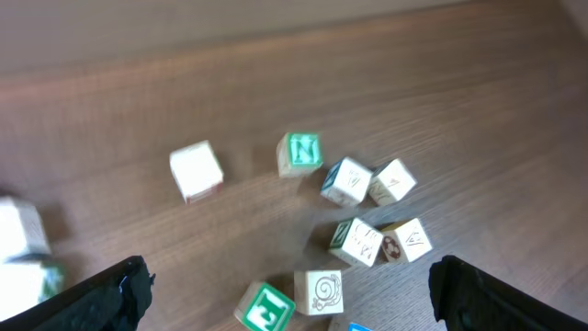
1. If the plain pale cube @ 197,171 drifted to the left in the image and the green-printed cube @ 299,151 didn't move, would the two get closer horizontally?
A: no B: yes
A
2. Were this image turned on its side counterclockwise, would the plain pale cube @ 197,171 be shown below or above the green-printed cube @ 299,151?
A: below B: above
A
